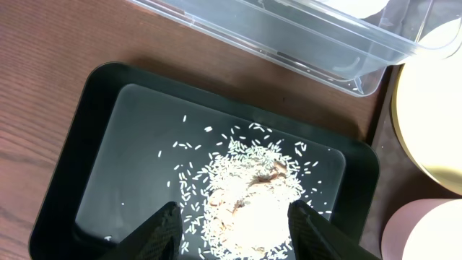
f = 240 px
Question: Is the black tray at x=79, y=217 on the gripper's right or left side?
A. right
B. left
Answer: B.

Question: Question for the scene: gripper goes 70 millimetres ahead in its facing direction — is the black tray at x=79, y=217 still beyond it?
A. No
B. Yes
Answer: B.

